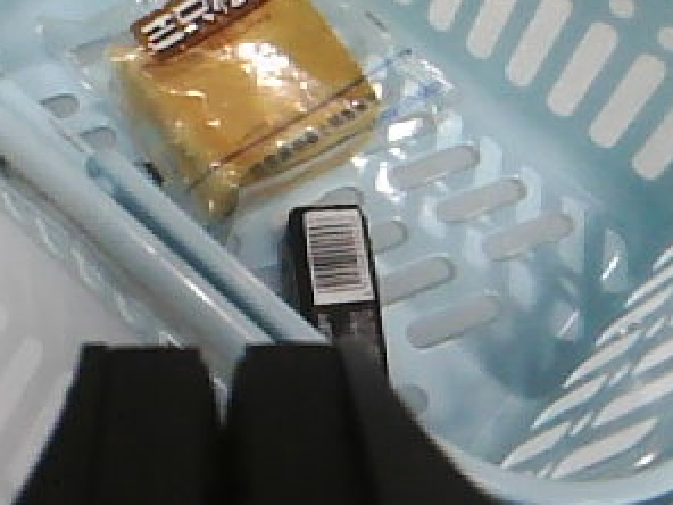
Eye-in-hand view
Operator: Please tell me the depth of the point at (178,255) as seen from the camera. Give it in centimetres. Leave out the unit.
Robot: 22.6
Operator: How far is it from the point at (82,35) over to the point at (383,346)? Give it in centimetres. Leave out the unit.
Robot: 19.0
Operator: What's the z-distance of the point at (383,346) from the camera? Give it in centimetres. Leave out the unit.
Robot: 35.7
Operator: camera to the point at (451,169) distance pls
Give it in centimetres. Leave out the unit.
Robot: 44.7
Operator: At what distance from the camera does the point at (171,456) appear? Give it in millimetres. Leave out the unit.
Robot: 93
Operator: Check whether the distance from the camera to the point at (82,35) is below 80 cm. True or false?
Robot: true
